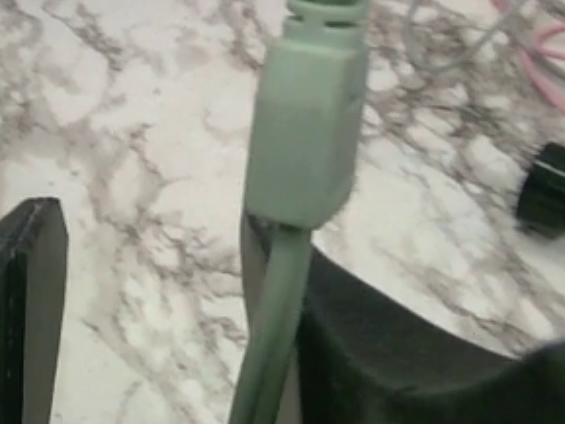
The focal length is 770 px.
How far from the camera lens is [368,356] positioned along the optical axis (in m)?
0.077

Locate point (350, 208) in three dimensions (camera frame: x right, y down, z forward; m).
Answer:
(0.034, -0.003, 0.408)

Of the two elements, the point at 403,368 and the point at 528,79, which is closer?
the point at 403,368

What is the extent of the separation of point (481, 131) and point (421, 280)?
0.348ft

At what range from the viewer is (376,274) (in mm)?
380

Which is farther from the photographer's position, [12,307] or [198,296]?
[198,296]

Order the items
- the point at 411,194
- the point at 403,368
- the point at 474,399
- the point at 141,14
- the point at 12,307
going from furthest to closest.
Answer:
the point at 141,14
the point at 411,194
the point at 12,307
the point at 403,368
the point at 474,399

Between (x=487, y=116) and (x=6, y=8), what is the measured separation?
0.374 m

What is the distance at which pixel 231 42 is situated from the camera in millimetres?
514

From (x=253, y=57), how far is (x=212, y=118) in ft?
0.199

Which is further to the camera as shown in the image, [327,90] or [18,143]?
[18,143]

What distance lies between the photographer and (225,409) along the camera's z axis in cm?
34.2

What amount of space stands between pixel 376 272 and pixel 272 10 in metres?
0.233

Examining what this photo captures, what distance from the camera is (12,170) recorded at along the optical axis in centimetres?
45.2

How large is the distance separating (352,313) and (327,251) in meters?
0.302

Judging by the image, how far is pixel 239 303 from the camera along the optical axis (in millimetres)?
377

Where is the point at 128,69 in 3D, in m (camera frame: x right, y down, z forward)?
(-0.105, -0.097, 0.506)

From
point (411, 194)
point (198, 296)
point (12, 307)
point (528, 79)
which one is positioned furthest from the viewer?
point (528, 79)

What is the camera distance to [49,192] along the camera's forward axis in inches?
17.54

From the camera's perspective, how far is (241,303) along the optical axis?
0.376 m

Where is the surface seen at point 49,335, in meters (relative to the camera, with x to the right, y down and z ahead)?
(-0.043, 0.023, 0.139)

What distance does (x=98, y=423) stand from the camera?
34.1 centimetres
